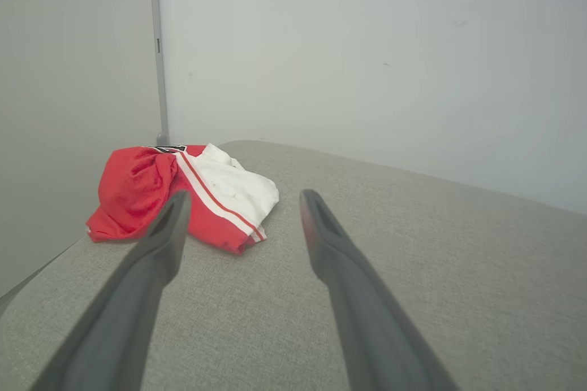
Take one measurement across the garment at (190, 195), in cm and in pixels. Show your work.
Actual size ≈ 21.3 cm
Edge pixels: (98, 188), (275, 203)
Apparent size = √((275 − 98)² + (203 − 188)²) = 178 px
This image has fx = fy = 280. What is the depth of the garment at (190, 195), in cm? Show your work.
Depth = focal length × actual size / apparent size = 280 × 21.3 / 178 = 33.5 cm
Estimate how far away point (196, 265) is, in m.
0.28
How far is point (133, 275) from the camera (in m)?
0.07
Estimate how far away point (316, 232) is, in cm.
8.3
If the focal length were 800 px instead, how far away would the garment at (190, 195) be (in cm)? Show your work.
Depth = focal length × actual size / apparent size = 800 × 21.3 / 178 = 95.7 cm
